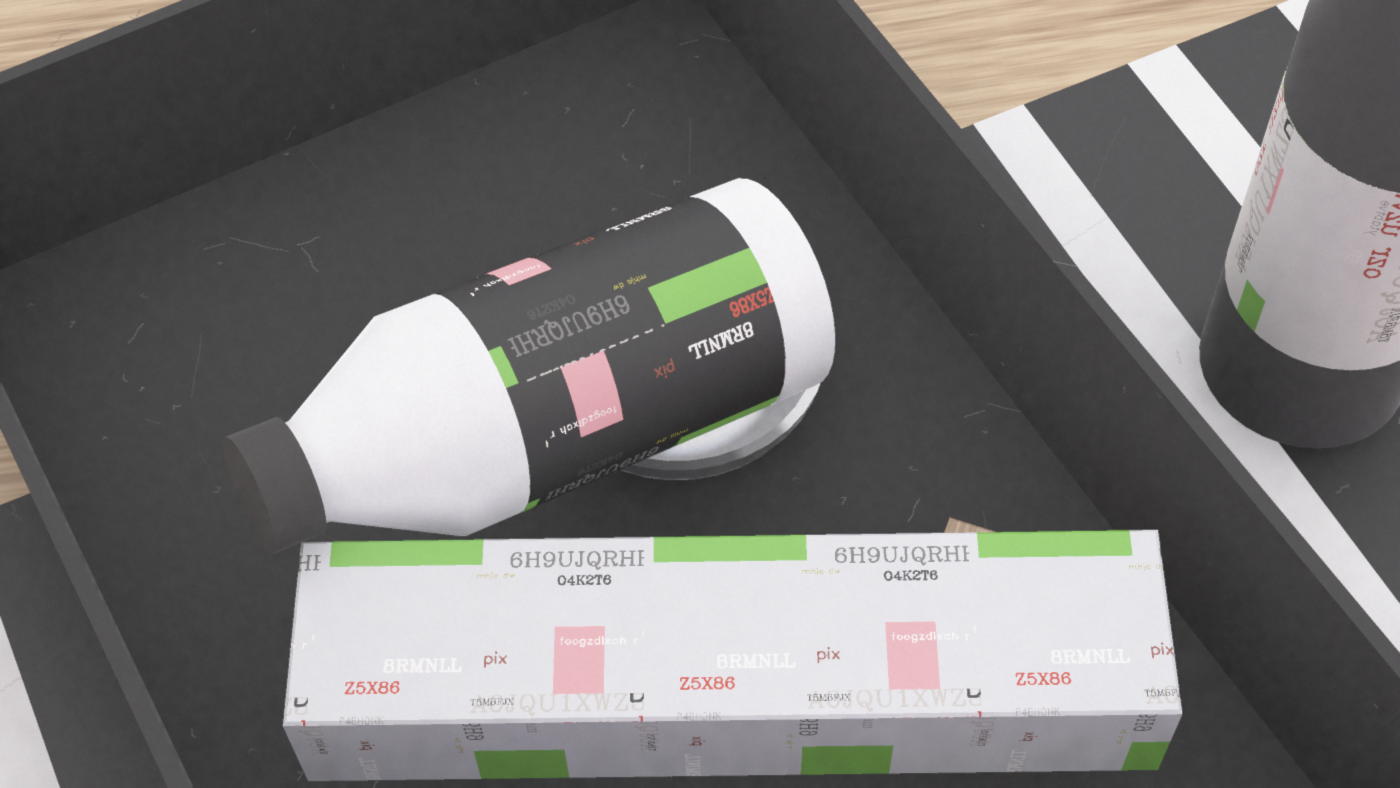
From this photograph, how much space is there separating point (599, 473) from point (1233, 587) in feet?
0.54

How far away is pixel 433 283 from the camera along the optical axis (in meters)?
0.65

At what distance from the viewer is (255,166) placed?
678mm

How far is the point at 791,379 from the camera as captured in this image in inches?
21.78

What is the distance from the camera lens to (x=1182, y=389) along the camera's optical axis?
632 mm

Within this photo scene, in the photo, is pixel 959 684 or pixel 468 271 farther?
pixel 468 271

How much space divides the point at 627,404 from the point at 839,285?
14.3cm

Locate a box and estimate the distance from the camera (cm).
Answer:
[731, 656], 50.1 cm

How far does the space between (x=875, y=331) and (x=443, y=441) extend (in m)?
0.18

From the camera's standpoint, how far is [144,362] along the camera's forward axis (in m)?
0.64

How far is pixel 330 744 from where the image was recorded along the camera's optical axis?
19.84 inches

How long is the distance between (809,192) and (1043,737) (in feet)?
0.73

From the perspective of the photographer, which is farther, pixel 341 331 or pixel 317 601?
pixel 341 331

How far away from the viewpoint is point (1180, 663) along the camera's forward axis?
58.1cm

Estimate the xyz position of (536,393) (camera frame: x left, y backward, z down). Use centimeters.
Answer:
(3.9, -51.4, 0.0)

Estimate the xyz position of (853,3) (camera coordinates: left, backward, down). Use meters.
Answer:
(-0.044, -0.617, -0.111)

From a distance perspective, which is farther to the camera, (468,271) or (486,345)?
(468,271)

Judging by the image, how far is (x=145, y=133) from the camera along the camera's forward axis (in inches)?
25.41
